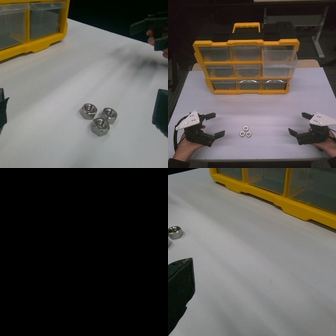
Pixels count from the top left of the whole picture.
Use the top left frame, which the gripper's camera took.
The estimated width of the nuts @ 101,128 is 2 cm.
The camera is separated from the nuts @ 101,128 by 20 cm.
